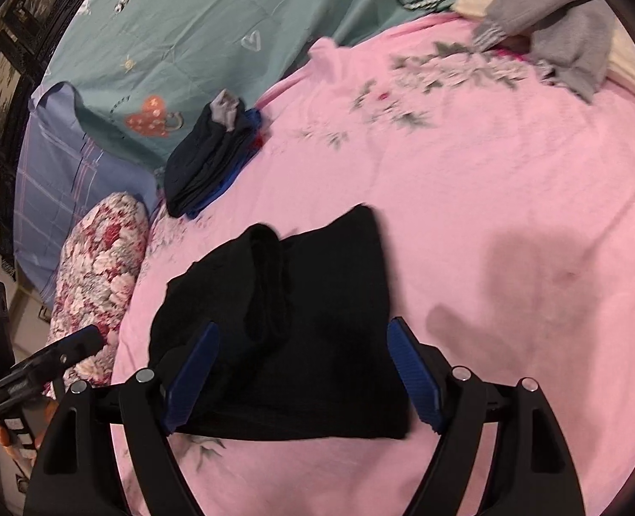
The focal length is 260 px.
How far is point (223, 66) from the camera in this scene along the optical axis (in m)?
0.454

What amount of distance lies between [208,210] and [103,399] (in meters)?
0.453

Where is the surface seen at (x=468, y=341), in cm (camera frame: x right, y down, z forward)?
(9.1, 5.0, 13.3)

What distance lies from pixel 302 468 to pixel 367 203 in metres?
0.231

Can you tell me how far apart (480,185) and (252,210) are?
0.297m

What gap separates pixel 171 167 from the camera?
1.522ft

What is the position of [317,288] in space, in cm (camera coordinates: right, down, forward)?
(0.0, 2.4, 20.3)

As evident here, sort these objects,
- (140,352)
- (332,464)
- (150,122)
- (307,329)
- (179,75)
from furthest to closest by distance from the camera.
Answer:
(150,122) > (179,75) > (140,352) > (307,329) > (332,464)

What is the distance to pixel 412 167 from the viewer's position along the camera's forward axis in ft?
0.763

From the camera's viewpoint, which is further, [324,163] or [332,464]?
[324,163]

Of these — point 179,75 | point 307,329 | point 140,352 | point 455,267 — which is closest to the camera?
point 455,267

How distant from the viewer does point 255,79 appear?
49.2cm

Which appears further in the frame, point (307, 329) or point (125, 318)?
point (125, 318)

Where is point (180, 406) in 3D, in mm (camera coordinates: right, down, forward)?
(-42, 47, 65)

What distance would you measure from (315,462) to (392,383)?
0.252 feet

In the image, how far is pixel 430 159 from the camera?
224mm

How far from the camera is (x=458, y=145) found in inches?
8.33

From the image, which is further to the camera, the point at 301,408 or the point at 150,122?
the point at 150,122

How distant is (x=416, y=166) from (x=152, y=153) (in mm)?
749

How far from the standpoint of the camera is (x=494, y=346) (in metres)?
0.121

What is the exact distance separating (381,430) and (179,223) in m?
0.545

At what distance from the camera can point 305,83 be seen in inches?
17.95

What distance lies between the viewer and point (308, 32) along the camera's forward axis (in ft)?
1.302
